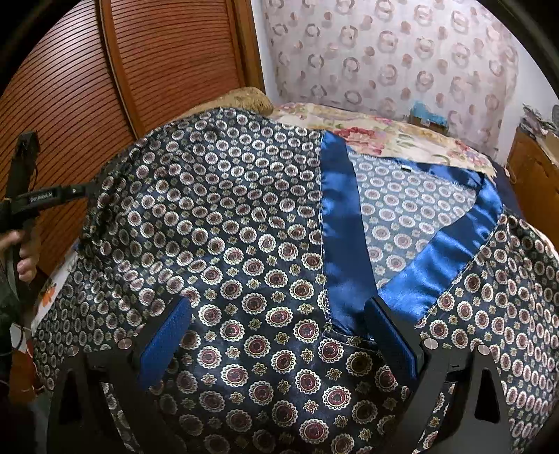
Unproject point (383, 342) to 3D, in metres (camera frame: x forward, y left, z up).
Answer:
(0.090, -0.052, -0.051)

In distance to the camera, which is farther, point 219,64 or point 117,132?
point 219,64

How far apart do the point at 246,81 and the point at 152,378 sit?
1334 millimetres

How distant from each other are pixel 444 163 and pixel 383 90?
1071 mm

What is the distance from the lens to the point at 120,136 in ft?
1.90

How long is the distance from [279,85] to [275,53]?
13.69 inches

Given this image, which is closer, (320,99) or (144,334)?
(144,334)

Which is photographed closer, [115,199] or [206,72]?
[115,199]

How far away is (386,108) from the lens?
1389 mm

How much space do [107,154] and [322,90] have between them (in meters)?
1.76

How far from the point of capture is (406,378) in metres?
0.06

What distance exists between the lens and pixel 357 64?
1.24m

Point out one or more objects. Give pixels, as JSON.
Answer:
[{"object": "bright blue V-neck band", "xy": [342, 227]}, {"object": "dark blue satin garment", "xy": [244, 244]}]

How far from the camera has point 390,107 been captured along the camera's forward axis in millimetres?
1365

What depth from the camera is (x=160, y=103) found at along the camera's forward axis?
2.176ft

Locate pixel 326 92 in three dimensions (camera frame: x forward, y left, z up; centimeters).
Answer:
(157.4, -42.7, 129.3)

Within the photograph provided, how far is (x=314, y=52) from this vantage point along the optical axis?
1.33 meters

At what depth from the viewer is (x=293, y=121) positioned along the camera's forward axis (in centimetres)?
100.3
